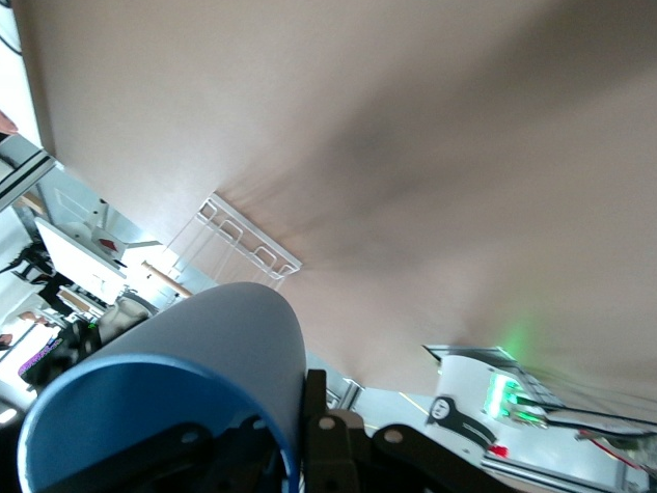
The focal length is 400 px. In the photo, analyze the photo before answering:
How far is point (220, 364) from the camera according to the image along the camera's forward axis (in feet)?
0.36

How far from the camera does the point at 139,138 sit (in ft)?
2.41

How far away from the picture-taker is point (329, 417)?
0.12 metres

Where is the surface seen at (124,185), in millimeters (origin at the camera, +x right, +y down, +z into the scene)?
(-489, -146, 958)

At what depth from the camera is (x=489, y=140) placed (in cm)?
38.8

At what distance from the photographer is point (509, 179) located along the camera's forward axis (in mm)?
413

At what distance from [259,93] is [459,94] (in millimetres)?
245

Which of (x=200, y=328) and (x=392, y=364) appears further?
(x=392, y=364)

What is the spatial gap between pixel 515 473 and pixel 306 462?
120.7cm

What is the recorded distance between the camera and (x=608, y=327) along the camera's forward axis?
0.52 m

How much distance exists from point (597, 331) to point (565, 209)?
238mm

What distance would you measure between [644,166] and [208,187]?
2.132ft

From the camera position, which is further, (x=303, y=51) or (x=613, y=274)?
(x=613, y=274)

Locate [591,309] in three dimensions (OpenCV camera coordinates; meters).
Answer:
(0.340, 0.082, 0.512)

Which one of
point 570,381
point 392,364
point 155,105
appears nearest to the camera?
point 155,105

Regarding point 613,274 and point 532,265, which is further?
point 532,265

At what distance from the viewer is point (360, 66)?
0.39m

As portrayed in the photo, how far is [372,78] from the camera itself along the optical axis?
15.69 inches

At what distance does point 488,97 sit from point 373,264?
376 millimetres

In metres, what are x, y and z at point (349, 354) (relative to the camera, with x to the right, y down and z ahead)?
(0.060, 0.312, 1.158)

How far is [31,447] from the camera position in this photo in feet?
0.38

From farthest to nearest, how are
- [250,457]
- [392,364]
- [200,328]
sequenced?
[392,364] > [200,328] > [250,457]

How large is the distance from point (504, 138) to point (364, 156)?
0.17 meters
